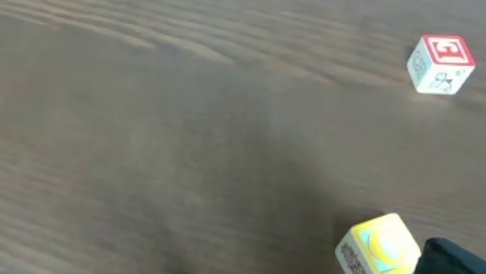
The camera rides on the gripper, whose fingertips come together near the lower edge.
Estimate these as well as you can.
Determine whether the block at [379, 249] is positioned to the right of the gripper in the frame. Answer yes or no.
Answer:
Yes
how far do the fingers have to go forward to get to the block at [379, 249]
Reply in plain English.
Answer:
To be level with the block at [379, 249], the gripper must still advance 0.114 meters.
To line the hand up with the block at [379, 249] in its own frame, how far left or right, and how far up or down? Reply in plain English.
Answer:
The alignment correction needed for the block at [379, 249] in the gripper's own frame is 0.098 meters to the right and 0.107 meters down.
